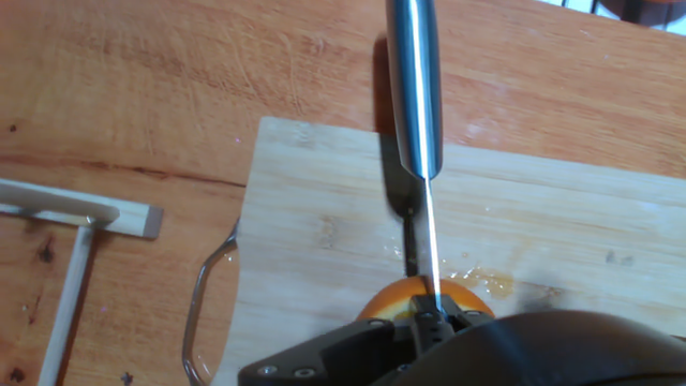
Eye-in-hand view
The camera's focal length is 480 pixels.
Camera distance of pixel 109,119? Roughly 12.5 inches.
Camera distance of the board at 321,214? Roughly 11.2 inches.
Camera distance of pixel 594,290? Roughly 10.6 inches.
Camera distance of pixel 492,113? Roughly 12.1 inches.
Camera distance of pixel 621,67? Roughly 12.1 inches.
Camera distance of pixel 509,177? Roughly 11.1 inches.
